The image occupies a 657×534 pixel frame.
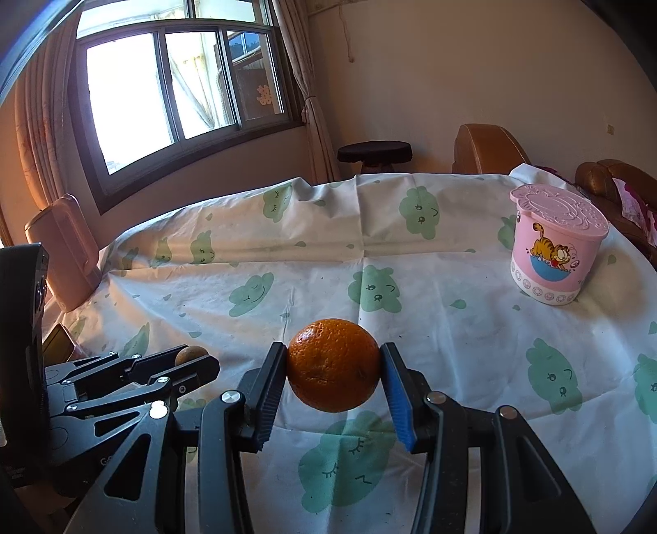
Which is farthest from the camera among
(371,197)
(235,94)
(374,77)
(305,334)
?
(374,77)

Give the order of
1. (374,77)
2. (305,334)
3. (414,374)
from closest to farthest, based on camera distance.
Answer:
(414,374) → (305,334) → (374,77)

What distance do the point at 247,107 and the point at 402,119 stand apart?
1.329m

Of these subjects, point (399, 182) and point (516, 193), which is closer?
point (516, 193)

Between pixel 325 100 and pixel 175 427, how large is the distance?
2.659 m

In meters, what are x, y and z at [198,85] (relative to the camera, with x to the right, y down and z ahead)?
(-0.876, -1.304, 1.104)

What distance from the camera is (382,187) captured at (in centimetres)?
27.8

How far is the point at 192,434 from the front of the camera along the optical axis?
0.061 m

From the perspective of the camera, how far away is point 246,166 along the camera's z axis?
154.4cm

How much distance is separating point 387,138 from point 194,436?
8.127ft

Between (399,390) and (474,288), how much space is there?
0.524 ft

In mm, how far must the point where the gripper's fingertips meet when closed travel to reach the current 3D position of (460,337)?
100

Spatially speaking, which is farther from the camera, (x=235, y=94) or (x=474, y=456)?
(x=235, y=94)

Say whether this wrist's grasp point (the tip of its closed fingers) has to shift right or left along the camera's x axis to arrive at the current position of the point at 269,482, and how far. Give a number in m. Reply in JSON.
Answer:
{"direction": "left", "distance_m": 0.036}

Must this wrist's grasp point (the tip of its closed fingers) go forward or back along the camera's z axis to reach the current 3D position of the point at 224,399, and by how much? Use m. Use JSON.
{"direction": "back", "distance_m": 0.057}

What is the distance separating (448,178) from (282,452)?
1.044 feet

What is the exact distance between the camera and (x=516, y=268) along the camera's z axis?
0.192m

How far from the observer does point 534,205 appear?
0.151m

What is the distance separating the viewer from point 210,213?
328 millimetres

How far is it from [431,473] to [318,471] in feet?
0.292

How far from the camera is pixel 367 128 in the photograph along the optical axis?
6.705ft

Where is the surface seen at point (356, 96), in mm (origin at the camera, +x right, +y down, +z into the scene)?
(233, -1728, 1866)

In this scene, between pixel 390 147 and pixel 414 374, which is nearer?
pixel 414 374

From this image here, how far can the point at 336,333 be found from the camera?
110mm

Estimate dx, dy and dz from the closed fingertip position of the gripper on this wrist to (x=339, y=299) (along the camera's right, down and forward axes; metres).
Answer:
(0.006, -0.022, 0.089)

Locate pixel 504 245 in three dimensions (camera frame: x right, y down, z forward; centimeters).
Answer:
(19.4, -4.2, 23.2)

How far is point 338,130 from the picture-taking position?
2.160 m
